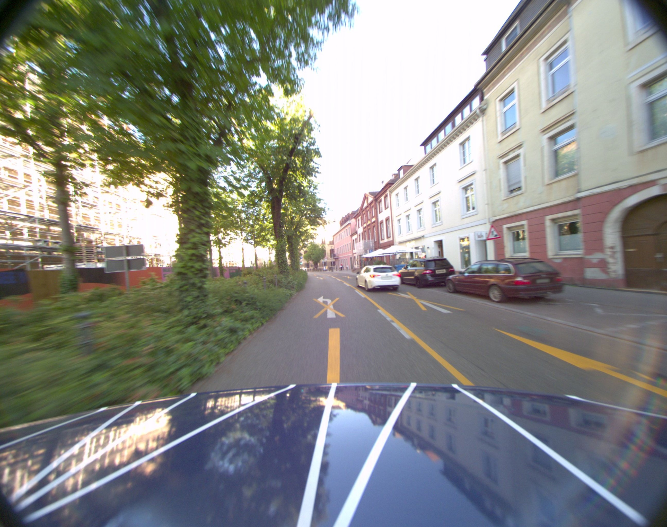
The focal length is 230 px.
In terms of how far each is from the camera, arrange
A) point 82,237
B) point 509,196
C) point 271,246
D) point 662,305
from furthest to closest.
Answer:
1. point 271,246
2. point 82,237
3. point 509,196
4. point 662,305

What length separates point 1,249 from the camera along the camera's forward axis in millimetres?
14723

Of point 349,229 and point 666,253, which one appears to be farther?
point 349,229

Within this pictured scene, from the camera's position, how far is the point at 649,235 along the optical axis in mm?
7276

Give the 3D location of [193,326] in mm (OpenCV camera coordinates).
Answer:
(-2687, 1155, 4449)

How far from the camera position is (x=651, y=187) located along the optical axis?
6989 mm

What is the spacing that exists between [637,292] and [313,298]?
11.8 meters

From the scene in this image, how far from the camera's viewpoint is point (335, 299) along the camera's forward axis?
11.2 m

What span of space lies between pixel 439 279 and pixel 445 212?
8.18 metres

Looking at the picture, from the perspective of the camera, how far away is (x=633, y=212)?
24.8 ft

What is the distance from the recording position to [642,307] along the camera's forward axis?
21.0 feet

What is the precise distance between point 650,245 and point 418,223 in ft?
52.5

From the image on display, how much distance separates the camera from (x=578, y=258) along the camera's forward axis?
9.28 meters

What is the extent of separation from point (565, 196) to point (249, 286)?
14.3 metres

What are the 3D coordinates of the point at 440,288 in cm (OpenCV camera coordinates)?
(594, 127, 1315)

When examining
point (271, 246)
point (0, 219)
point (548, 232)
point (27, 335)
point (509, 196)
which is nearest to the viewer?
point (27, 335)

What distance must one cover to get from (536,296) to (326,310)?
6.55m

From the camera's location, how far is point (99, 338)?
3.04 meters

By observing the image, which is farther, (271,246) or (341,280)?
(271,246)

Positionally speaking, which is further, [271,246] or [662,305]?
[271,246]

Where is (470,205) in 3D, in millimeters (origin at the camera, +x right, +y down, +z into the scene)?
(9390, -4183, 16276)

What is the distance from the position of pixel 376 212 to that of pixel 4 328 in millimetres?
34154

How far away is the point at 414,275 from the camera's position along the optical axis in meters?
13.8
